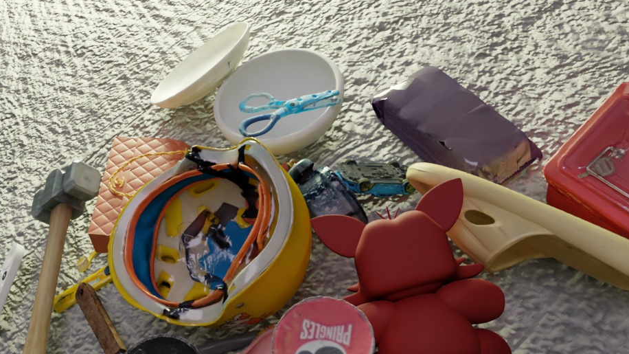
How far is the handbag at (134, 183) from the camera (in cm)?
85.1
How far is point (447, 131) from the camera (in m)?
0.740
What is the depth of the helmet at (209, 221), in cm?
72.3
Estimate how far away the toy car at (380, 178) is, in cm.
75.4
